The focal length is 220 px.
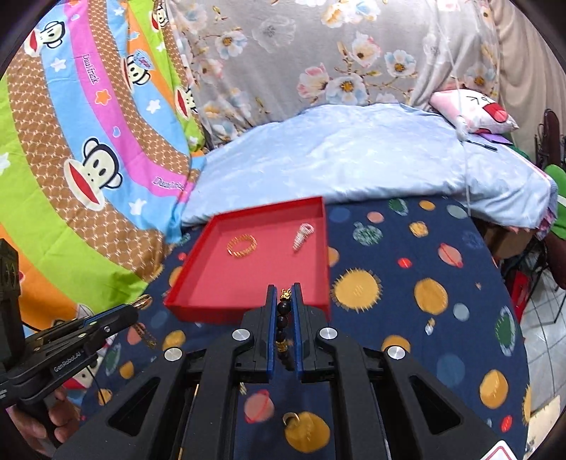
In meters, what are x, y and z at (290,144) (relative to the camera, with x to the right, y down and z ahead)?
(0.025, -0.353, 0.777)

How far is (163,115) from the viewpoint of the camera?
0.682 m

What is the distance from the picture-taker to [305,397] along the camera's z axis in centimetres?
19.2

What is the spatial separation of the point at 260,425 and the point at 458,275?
1.074 feet

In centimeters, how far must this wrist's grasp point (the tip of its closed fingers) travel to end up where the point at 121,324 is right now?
14.5

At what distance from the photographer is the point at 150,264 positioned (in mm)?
452

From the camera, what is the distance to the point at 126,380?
0.229 metres

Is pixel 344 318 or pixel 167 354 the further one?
pixel 344 318

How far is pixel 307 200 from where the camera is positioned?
415mm

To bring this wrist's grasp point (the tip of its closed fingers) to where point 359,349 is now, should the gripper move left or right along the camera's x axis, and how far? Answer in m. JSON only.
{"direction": "right", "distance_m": 0.026}

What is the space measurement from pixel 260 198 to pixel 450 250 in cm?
40.6

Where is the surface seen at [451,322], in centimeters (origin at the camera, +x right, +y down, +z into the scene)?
(20.9, 10.5, 20.0)

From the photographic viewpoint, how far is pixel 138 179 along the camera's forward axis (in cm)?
56.3

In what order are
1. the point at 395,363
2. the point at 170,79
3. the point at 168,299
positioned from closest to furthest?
the point at 395,363 → the point at 168,299 → the point at 170,79

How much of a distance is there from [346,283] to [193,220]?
41.0cm

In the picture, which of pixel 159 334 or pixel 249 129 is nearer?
pixel 159 334

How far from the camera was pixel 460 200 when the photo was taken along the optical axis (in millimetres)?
369

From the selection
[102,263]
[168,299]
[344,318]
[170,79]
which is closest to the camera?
[344,318]

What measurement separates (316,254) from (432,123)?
2.910ft

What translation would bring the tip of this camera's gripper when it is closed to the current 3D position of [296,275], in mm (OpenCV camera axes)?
(18, 21, 205)

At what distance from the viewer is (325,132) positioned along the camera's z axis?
2.652ft

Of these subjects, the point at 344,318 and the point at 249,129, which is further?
the point at 249,129

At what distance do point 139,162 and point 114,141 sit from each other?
0.411 ft

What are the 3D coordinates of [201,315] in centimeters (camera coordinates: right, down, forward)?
(-11.8, 10.9, 28.3)

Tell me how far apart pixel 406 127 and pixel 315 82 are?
1.688 feet

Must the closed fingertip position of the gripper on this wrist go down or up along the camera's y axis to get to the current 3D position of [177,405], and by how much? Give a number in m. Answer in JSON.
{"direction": "down", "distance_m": 0.017}

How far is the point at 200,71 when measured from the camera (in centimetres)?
85.6
